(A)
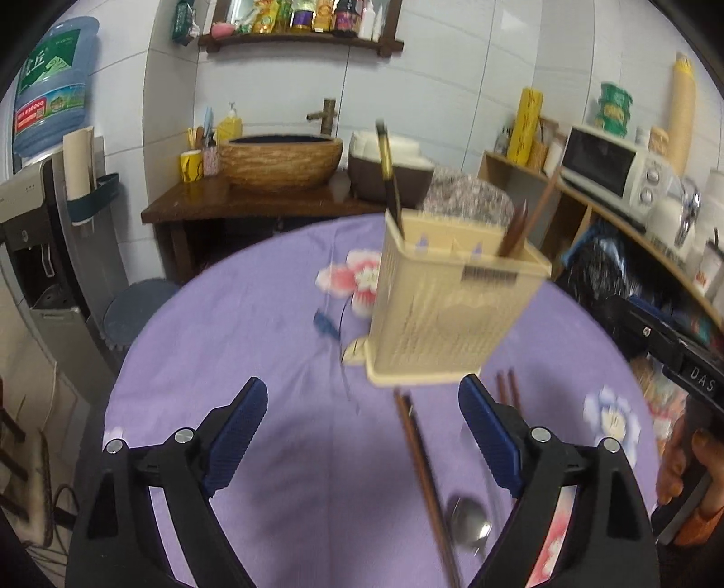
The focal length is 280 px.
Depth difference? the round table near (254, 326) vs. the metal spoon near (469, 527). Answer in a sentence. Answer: Along the depth axis, the round table near (254, 326) lies beyond the metal spoon near (469, 527) by 15.5 cm.
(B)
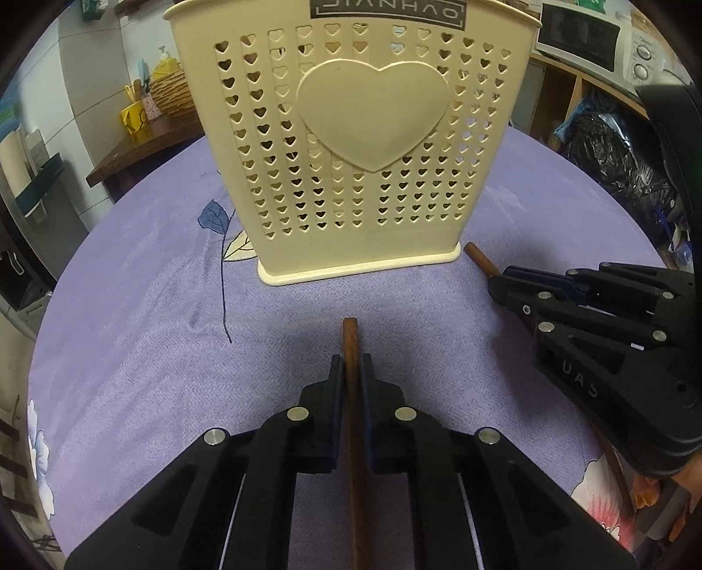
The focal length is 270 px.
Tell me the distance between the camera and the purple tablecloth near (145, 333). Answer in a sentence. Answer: The purple tablecloth near (145, 333) appears at a camera distance of 13.7 cm.
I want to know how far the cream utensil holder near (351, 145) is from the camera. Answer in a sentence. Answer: The distance from the camera to the cream utensil holder near (351, 145) comes out to 9.4 cm.
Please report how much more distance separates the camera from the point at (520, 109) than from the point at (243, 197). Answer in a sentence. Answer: The point at (520, 109) is more remote from the camera than the point at (243, 197) by 62.7 cm.
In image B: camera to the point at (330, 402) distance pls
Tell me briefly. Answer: The depth at the point at (330, 402) is 8.7 cm.
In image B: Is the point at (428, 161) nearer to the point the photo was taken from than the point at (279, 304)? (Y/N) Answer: Y.
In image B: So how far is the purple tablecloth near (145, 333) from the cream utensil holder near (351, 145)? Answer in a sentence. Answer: The estimated distance from the cream utensil holder near (351, 145) to the purple tablecloth near (145, 333) is 16.4 cm.
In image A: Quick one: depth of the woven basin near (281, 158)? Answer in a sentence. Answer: The distance from the camera to the woven basin near (281, 158) comes out to 60.7 cm.
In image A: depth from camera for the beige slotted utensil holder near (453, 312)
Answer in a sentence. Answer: The estimated depth of the beige slotted utensil holder near (453, 312) from the camera is 21.7 cm.
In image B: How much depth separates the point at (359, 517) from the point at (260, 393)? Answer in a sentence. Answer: The point at (260, 393) sits deeper in the scene than the point at (359, 517), by 3.5 cm.
